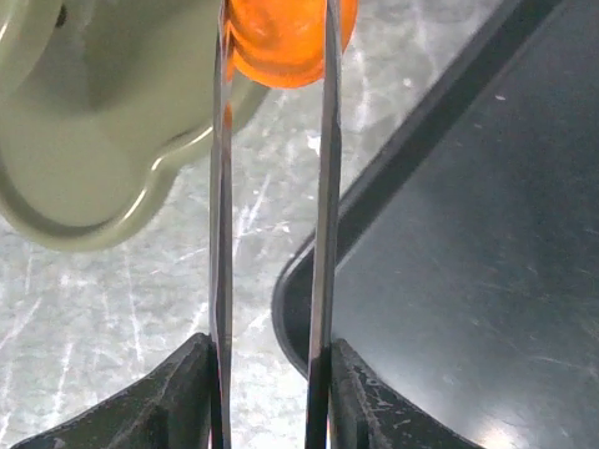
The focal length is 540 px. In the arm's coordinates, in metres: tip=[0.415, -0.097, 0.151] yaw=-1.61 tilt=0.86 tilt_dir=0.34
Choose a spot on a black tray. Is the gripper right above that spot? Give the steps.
Black tray: pixel (582, 301)
Where the gripper would land: (391, 292)
Error right in the picture ~ 0.088 m
Error up in the picture ~ 0.001 m
Picture right, in the arm's axes = (cos(yaw), sin(yaw)) = (cos(-1.61), sin(-1.61)) = (-0.039, -0.999)
Picture up, in the arm's axes = (-sin(yaw), cos(yaw)) = (0.999, -0.039)
Move = error right * picture right + error up * picture up = 0.088 * (-0.039, -0.999) + 0.001 * (0.999, -0.039) = (-0.002, -0.088) m
Target = tip + move = (0.415, -0.097) + (-0.002, -0.088) = (0.413, -0.185) m
Distance to move = sqrt((-0.002)**2 + (-0.088)**2) = 0.088 m
Lined up (within 0.02 m)? 0.088 >= 0.02, so no
